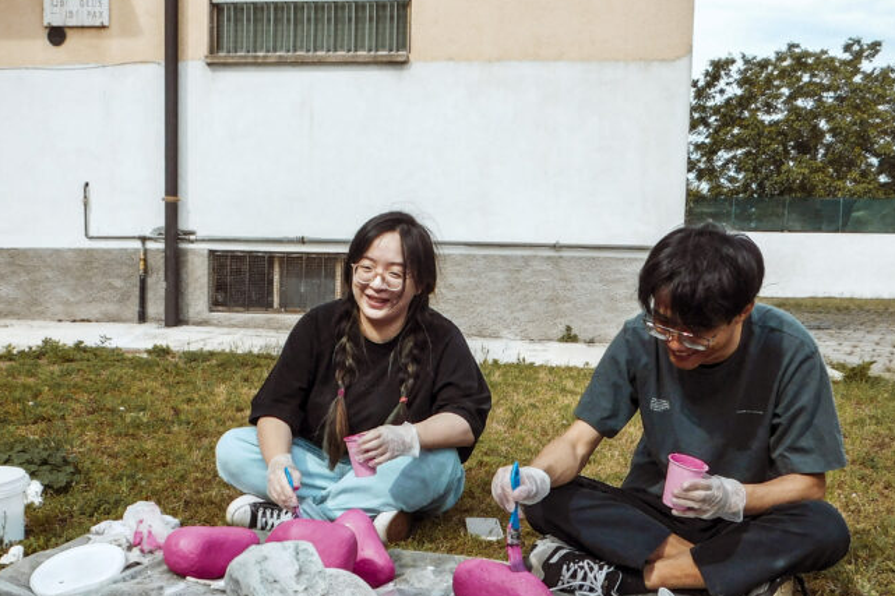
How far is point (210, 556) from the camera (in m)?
2.76
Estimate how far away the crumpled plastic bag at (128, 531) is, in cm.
304.9
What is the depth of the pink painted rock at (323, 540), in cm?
268.0
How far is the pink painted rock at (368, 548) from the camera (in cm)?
278.7
